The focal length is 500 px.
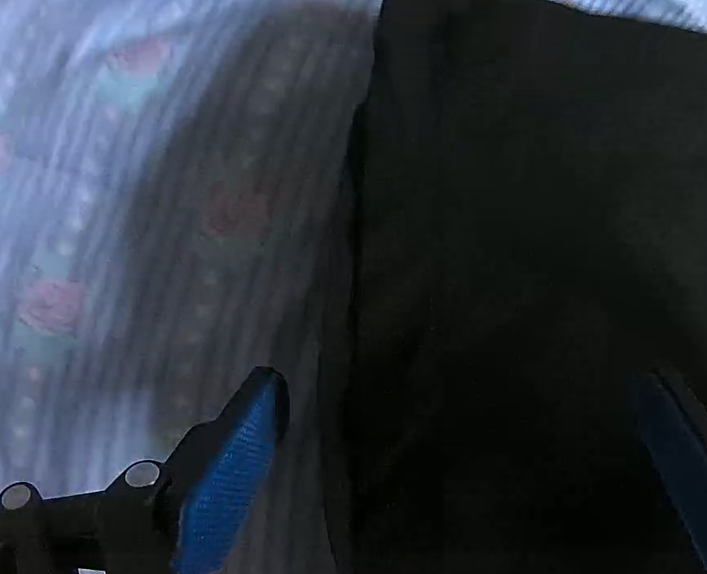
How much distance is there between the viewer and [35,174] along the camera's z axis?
0.137m

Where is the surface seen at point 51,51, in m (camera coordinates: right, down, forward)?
(-0.114, -0.078, 0.142)

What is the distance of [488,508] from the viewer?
117 mm

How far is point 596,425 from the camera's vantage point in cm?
11.9

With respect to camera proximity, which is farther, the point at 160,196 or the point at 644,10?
the point at 644,10

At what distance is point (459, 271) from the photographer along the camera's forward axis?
128 mm

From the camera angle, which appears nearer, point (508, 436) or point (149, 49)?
point (508, 436)

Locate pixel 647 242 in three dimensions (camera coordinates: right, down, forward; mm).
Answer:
(85, -12, 126)

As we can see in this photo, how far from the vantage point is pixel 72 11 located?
145mm

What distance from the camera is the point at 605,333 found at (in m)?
0.124

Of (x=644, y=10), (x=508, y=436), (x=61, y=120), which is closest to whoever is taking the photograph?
(x=508, y=436)

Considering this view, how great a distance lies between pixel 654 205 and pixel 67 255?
0.179 metres

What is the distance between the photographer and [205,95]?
151 mm

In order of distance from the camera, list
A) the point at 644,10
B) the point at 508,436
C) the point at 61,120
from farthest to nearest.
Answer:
the point at 644,10
the point at 61,120
the point at 508,436

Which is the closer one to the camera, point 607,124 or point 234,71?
point 607,124

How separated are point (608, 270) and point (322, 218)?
0.284 ft

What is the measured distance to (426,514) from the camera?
11.8 cm

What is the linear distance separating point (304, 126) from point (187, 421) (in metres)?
0.097

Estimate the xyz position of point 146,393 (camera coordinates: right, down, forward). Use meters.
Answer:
(-0.061, 0.031, 0.134)

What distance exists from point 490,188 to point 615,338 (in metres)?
0.055

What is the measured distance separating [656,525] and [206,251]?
153mm

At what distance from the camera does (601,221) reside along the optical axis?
127 mm

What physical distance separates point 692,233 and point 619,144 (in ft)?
0.122
